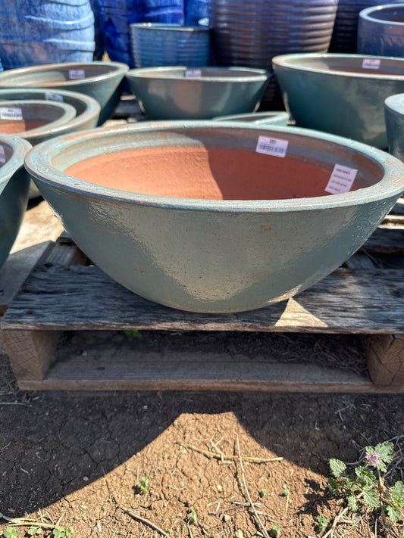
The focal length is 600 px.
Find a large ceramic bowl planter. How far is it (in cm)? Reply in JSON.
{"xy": [196, 91], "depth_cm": 171.1}
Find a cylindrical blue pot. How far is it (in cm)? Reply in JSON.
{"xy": [169, 45], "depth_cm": 206.4}
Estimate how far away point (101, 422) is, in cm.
124.4
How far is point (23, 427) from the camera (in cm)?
123.5
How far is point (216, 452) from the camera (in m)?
1.210
